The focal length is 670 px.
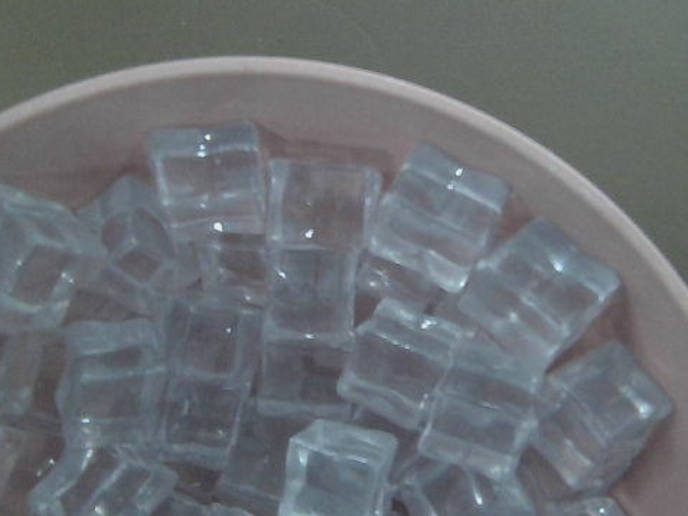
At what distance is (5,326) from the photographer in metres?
0.160

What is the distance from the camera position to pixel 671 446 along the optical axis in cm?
17.4

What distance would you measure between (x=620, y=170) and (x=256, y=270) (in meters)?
0.137

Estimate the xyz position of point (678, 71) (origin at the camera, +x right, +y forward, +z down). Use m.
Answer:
(0.120, 0.234, -0.067)

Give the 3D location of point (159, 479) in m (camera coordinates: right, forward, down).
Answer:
(-0.045, 0.168, 0.054)

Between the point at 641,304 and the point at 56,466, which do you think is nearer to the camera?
the point at 56,466

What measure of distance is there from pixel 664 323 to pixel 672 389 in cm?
2.4

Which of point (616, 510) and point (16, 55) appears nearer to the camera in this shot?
point (616, 510)

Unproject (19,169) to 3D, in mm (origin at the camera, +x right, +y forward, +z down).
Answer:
(-72, 154, -20)

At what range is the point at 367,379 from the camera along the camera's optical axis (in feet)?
0.536

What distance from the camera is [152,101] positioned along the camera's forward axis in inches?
5.80

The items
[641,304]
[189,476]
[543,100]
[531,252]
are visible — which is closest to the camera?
[531,252]

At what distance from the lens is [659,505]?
0.173m

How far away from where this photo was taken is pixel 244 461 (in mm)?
169

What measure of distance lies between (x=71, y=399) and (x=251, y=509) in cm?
5.1

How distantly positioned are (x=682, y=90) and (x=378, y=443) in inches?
6.64

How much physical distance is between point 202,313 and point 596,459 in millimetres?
100

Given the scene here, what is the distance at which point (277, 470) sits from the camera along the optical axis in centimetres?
16.9

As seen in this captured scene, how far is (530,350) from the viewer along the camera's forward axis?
5.94 inches

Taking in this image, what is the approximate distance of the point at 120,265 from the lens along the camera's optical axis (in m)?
0.162

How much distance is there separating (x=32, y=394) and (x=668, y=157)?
0.686 ft

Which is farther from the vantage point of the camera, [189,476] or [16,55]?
[16,55]

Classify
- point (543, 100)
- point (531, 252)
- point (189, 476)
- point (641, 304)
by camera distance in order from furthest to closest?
1. point (543, 100)
2. point (641, 304)
3. point (189, 476)
4. point (531, 252)
